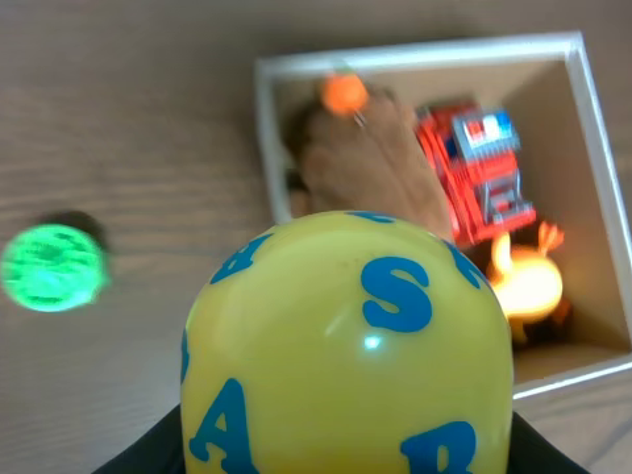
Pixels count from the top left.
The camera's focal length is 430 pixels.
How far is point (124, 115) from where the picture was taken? Maybe 0.297 meters.
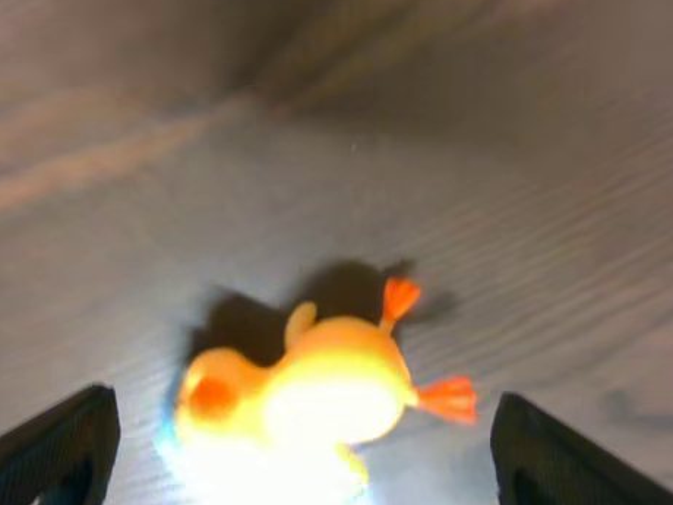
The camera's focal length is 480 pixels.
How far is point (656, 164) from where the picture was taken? Maybe 0.227 meters.
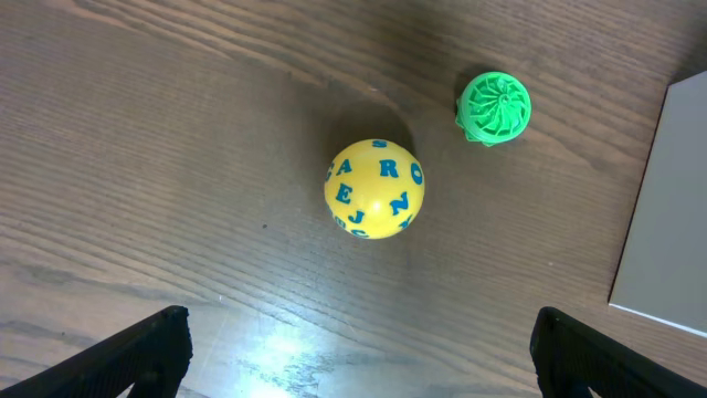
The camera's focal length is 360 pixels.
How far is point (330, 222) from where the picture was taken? Maybe 0.273 meters.
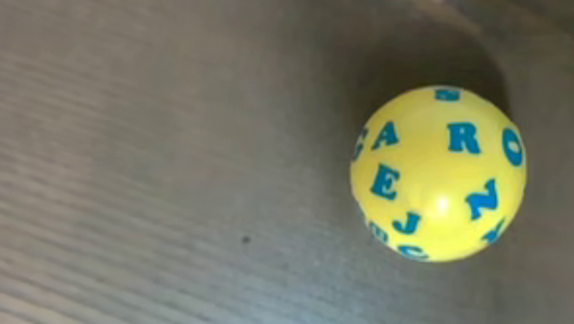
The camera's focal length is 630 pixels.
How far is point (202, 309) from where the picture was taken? Maybe 0.277 meters.
